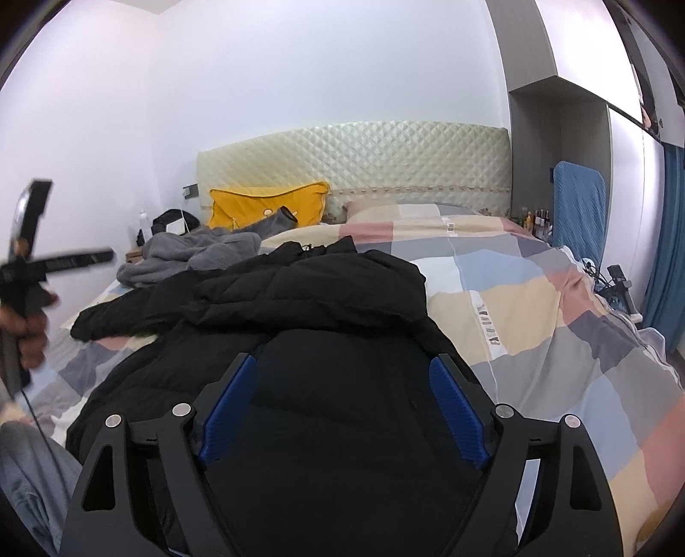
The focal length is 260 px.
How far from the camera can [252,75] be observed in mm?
1084

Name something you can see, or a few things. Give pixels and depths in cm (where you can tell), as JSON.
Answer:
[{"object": "quilted headboard", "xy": [385, 163], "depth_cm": 115.9}, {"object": "checked duvet", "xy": [535, 309], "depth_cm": 43.2}, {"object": "blue chair", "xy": [578, 206]}, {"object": "yellow pillow", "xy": [266, 208], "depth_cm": 118.0}]

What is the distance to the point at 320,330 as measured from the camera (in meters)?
0.38

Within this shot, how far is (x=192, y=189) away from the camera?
1.44 m

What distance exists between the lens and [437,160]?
3.639 feet

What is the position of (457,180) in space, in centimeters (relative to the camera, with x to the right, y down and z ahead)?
(57.5, -52.0, 113.1)

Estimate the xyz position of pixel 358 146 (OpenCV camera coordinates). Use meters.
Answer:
(0.091, -0.675, 1.148)

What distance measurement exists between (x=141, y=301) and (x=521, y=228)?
130.6 cm

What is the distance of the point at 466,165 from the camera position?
109.3 cm

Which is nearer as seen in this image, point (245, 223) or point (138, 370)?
point (138, 370)

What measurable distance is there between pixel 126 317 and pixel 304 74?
1.39 m

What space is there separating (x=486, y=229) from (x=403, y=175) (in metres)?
0.52

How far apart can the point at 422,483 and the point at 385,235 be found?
0.77 m

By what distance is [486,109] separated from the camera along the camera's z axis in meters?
1.01

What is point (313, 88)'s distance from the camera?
1.10m

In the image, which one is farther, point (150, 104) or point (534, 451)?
point (150, 104)

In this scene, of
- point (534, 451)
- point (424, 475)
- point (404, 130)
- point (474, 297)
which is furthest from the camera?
point (404, 130)

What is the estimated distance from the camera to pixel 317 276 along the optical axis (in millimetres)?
437
